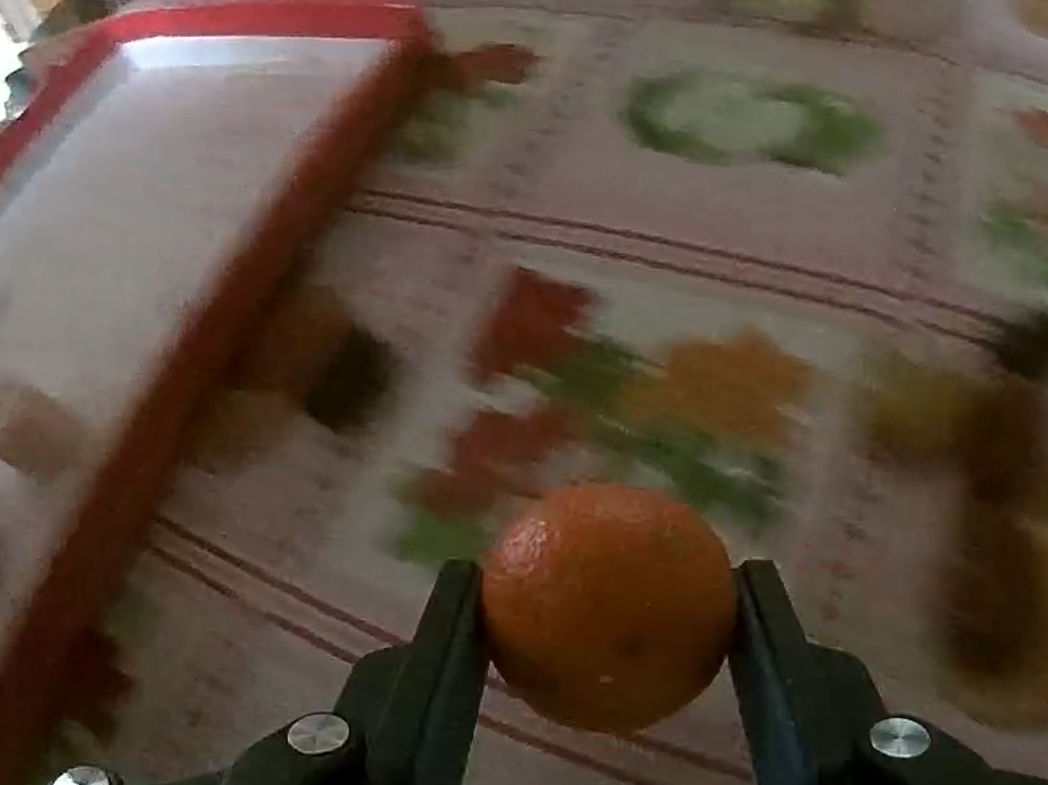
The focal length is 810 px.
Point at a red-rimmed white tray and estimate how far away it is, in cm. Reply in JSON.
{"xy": [119, 236], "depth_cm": 25.9}
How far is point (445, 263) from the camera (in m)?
0.226
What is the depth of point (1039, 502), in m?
0.160
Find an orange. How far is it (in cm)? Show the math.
Pixel: (608, 592)
Edge pixels: (483, 608), (734, 608)
Apparent size = 734 - 483 = 251 px
Physical size ~ 3.4 cm
Distance = focal length * physical size / apparent size = 810 * 3.4 / 251 = 11.0 cm
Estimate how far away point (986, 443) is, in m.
0.170
